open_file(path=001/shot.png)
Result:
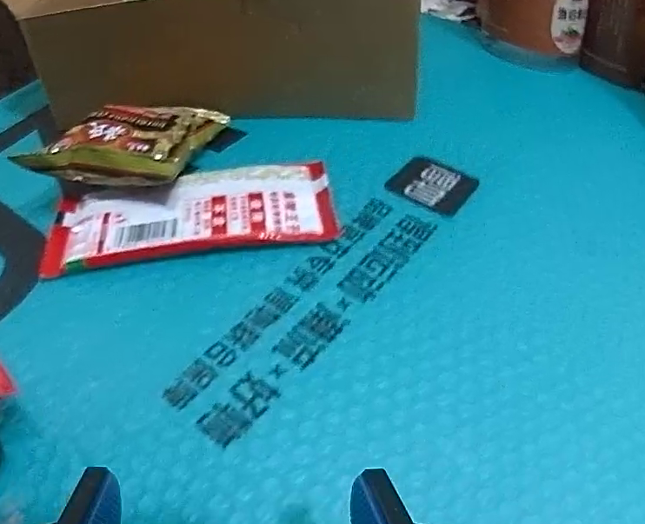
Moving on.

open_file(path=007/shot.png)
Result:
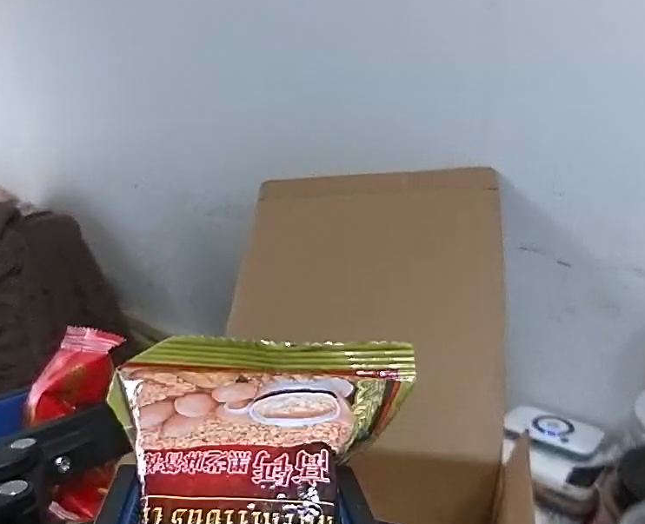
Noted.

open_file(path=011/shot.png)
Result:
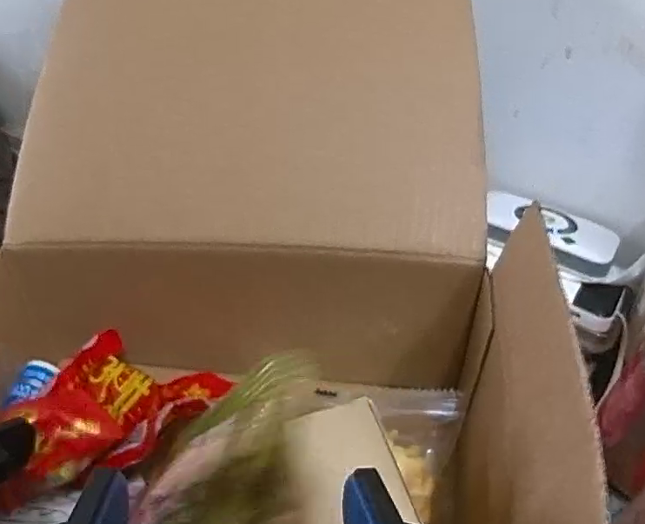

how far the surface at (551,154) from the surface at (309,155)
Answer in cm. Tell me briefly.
Estimated: 18.3 centimetres.
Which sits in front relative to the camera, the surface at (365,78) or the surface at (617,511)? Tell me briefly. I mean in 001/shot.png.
The surface at (617,511), it seems.
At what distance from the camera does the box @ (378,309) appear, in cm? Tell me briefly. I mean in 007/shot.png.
The camera is 41.9 centimetres from the box @ (378,309).
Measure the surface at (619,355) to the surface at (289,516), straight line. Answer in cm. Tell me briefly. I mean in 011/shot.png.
Roughly 21.7 centimetres in a straight line.
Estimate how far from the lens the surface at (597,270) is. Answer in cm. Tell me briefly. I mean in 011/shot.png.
Looks like 28.4 centimetres.
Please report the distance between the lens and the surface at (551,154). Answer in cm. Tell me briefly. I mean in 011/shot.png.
Depth: 32.1 centimetres.
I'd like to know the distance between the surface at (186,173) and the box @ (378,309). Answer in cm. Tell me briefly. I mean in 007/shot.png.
I'd say 49.8 centimetres.
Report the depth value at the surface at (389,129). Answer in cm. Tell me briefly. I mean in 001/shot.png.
That's 30.2 centimetres.
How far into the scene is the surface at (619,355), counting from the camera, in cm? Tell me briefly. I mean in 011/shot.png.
The surface at (619,355) sits about 26.6 centimetres away.
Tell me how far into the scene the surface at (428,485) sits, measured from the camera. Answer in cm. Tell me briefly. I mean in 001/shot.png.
Estimated at 15.8 centimetres.
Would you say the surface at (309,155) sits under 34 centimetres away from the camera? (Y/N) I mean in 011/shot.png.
Y.
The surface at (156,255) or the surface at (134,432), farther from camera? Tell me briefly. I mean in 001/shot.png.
Looks like the surface at (156,255).
